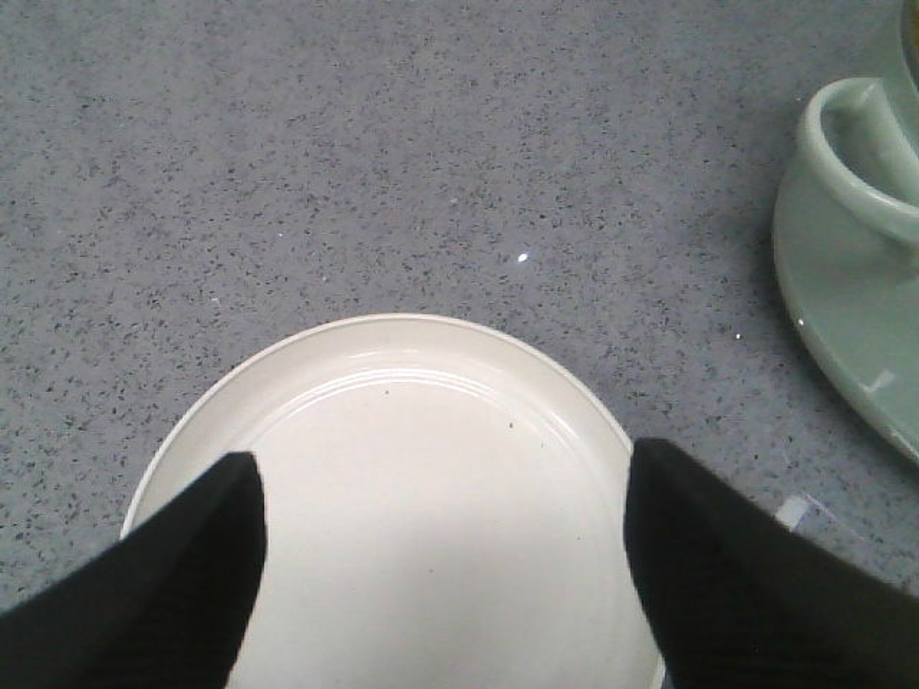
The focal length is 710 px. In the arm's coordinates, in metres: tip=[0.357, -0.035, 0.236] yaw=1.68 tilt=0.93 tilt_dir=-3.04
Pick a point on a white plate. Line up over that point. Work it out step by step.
White plate: at (445, 472)
Where the gripper would land: (430, 637)
Offset right in the image: about 0.006 m
Offset up in the image: about 0.062 m
Image right, in the arm's axes = (cos(yaw), sin(yaw)) = (cos(1.68), sin(1.68)) = (-0.109, 0.994)
Image up, in the arm's axes = (-sin(yaw), cos(yaw)) = (-0.994, -0.109)
Move = offset right * image right + offset up * image up = 0.006 * (-0.109, 0.994) + 0.062 * (-0.994, -0.109) = (-0.062, -0.001) m
Target = tip + move = (0.357, -0.035) + (-0.062, -0.001) = (0.295, -0.036) m
Distance to move = sqrt((-0.062)^2 + (-0.001)^2) = 0.062 m
Lined up already (within 0.02 m)? 0.062 >= 0.02, so no
